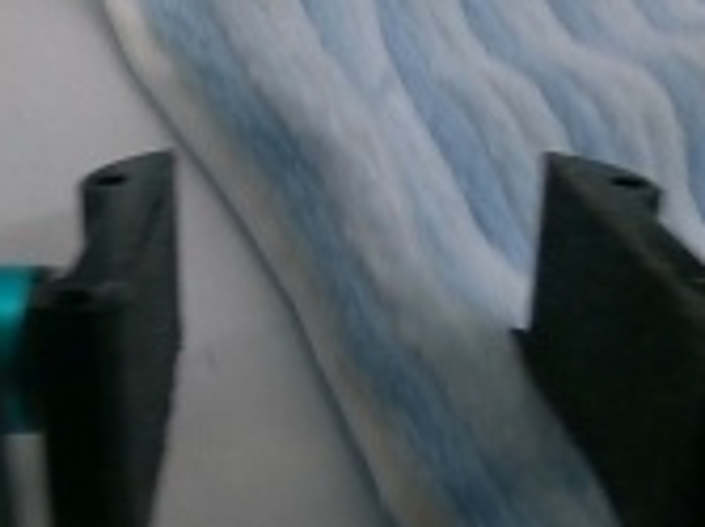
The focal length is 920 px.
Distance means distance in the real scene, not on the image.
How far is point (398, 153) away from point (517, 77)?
2.9 centimetres

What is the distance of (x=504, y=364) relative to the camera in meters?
0.100

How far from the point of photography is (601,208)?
0.290 ft

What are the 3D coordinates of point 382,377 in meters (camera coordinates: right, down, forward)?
(0.003, 0.012, 0.099)

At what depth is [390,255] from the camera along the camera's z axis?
0.327 ft

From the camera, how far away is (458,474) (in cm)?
9.3

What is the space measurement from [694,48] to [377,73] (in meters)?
0.056

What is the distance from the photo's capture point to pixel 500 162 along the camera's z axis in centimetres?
11.9

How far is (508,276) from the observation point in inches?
4.36

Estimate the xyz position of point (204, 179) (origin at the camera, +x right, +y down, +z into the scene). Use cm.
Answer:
(-1.7, -1.0, 10.5)

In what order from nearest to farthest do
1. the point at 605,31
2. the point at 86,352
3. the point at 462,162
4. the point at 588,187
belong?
the point at 86,352
the point at 588,187
the point at 462,162
the point at 605,31

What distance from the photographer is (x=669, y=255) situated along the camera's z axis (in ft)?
0.267

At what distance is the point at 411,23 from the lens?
131 millimetres

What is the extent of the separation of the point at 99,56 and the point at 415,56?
0.045m

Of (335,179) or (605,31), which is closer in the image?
(335,179)

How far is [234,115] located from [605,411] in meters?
0.052

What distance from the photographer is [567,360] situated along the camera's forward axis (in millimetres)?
94

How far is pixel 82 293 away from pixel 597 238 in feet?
0.156

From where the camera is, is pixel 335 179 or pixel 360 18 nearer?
pixel 335 179

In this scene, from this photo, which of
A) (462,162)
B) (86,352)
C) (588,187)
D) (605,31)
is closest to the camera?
(86,352)

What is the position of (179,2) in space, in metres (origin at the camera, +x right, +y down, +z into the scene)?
(-0.023, -0.035, 0.118)

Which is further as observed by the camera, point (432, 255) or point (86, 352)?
point (432, 255)
